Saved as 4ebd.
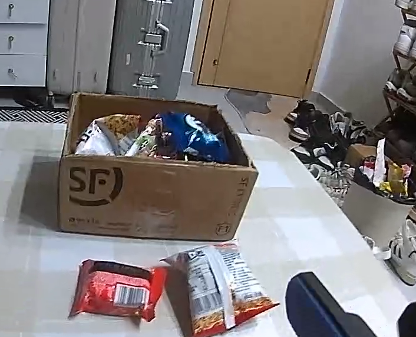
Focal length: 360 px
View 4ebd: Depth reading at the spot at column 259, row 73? Around 111.1 in.
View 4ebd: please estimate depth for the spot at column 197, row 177 Around 15.5 in.
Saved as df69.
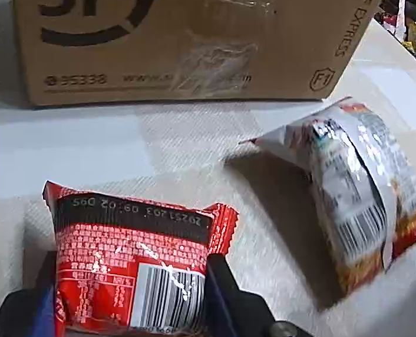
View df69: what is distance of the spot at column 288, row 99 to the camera Around 9.5 in.
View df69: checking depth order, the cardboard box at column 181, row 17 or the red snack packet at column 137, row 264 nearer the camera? The red snack packet.
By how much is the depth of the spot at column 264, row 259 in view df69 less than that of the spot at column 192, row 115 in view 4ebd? 14.7 in.
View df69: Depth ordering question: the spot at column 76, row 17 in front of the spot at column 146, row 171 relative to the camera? Yes.
